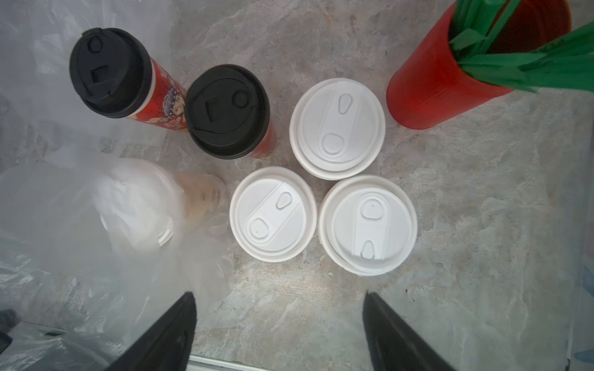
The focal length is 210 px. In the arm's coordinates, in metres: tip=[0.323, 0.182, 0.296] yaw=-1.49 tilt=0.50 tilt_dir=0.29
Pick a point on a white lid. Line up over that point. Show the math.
White lid: at (368, 215)
Going straight down, the gripper lands at: (298, 245)
Error right in the image ≈ 0.063 m
Error up in the image ≈ 0.028 m
Image right, in the arm's axes = (cos(yaw), sin(yaw)) = (cos(-1.49), sin(-1.49)) = (0.081, -0.997)
Image up, in the arm's axes = (-sin(yaw), cos(yaw)) = (0.997, 0.081)
Move = error right * image right + error up * image up = 0.063 * (0.081, -0.997) + 0.028 * (0.997, 0.081) = (0.033, -0.061) m
New position = tip + move = (0.323, 0.182) + (0.033, -0.061) = (0.356, 0.121) m
Distance to move = sqrt(0.033^2 + (-0.061)^2) = 0.069 m
Lined up to begin with (within 0.02 m)? 0.069 >= 0.02, so no
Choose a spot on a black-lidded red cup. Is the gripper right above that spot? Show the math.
Black-lidded red cup: at (227, 106)
Going straight down, the gripper lands at: (298, 245)
Error right in the image ≈ -0.068 m
Error up in the image ≈ 0.126 m
Image right, in the arm's axes = (cos(yaw), sin(yaw)) = (cos(-1.49), sin(-1.49)) = (0.081, -0.997)
Image up, in the arm's axes = (-sin(yaw), cos(yaw)) = (0.997, 0.081)
Move = error right * image right + error up * image up = -0.068 * (0.081, -0.997) + 0.126 * (0.997, 0.081) = (0.120, 0.078) m
New position = tip + move = (0.323, 0.182) + (0.120, 0.078) = (0.443, 0.260) m
Distance to move = sqrt(0.120^2 + 0.078^2) = 0.143 m
Lined up (within 0.02 m)? 0.143 >= 0.02, so no
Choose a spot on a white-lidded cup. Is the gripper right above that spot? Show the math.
White-lidded cup: at (337, 129)
Going straight down, the gripper lands at: (298, 245)
Error right in the image ≈ 0.036 m
Error up in the image ≈ 0.101 m
Image right, in the arm's axes = (cos(yaw), sin(yaw)) = (cos(-1.49), sin(-1.49)) = (0.081, -0.997)
Image up, in the arm's axes = (-sin(yaw), cos(yaw)) = (0.997, 0.081)
Move = error right * image right + error up * image up = 0.036 * (0.081, -0.997) + 0.101 * (0.997, 0.081) = (0.104, -0.028) m
New position = tip + move = (0.323, 0.182) + (0.104, -0.028) = (0.427, 0.154) m
Distance to move = sqrt(0.104^2 + (-0.028)^2) = 0.108 m
Lined up (within 0.02 m)? 0.108 >= 0.02, so no
